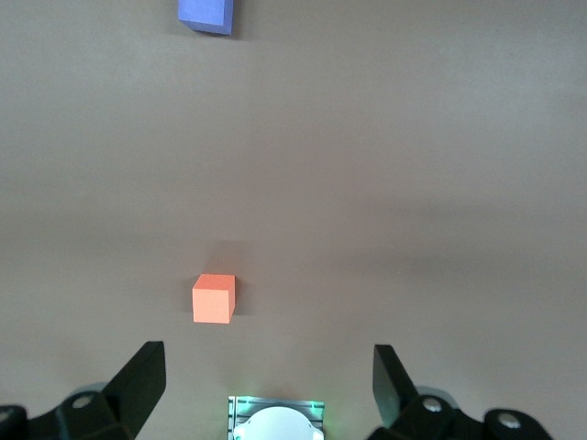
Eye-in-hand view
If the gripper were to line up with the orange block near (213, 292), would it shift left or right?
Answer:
left
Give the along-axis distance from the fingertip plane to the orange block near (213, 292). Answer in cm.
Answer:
41.3 cm
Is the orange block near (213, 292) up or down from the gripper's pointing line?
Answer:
down
